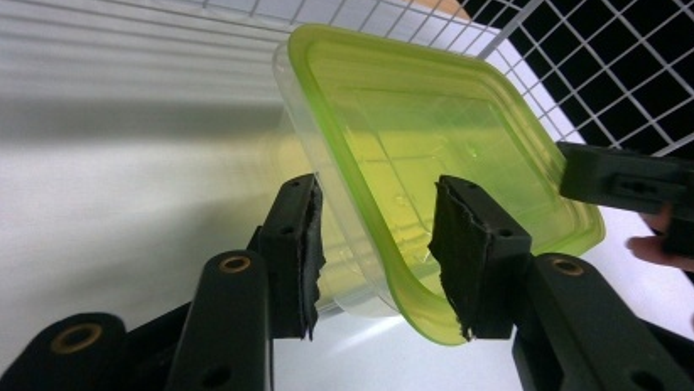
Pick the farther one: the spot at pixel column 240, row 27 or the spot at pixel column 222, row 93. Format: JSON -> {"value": "spot at pixel column 240, row 27"}
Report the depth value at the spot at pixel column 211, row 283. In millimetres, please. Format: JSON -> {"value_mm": 61}
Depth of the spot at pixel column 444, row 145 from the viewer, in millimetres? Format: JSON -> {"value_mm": 183}
